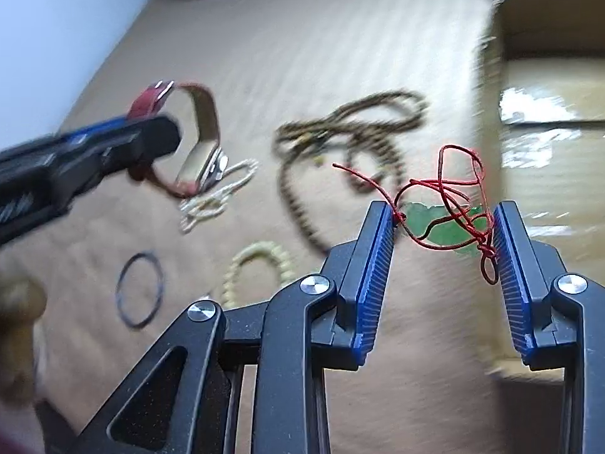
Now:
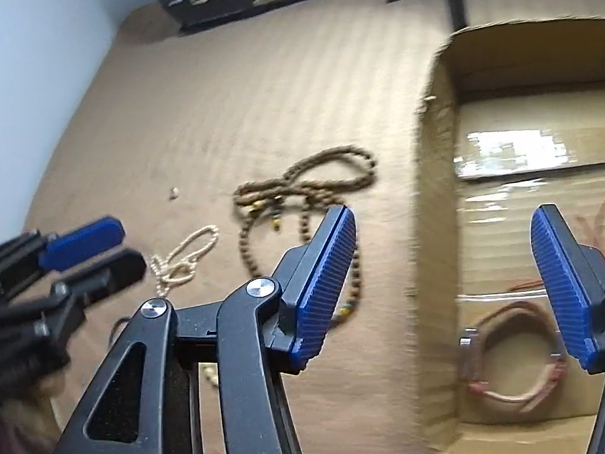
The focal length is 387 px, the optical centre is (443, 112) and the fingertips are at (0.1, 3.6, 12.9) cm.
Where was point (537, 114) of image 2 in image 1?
[578, 74]
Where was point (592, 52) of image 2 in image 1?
out of view
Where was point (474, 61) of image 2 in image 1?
[523, 21]
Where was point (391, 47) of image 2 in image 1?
[439, 12]
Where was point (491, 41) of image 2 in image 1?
[541, 2]
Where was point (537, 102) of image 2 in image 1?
[577, 63]
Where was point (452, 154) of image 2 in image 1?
[499, 102]
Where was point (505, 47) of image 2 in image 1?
[553, 10]
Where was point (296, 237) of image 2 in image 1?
[340, 174]
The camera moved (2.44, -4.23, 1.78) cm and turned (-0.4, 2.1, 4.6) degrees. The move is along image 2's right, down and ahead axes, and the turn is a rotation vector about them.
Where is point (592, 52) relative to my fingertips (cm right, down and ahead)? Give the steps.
Match in image 1: out of view, so can't triangulate
Depth by eye ≈ 27.2 cm
Right of the camera ≈ 11.2 cm
Down from the camera ≈ -4.5 cm
Offset = (right, down, depth) - fingertips = (11.2, -4.5, 27.2) - (0.1, 3.6, 12.9) = (11.1, -8.1, 14.3) cm
Between the fingers? no
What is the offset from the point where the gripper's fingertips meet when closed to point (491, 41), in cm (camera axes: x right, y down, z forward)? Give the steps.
Match in image 1: (541, 2)
Lens distortion: too large to triangulate
Depth by eye ≈ 27.0 cm
Right of the camera ≈ 3.4 cm
Down from the camera ≈ -5.1 cm
Offset = (right, down, depth) - fingertips = (3.4, -5.1, 27.0) - (0.1, 3.6, 12.9) = (3.3, -8.7, 14.1) cm
Between the fingers? no
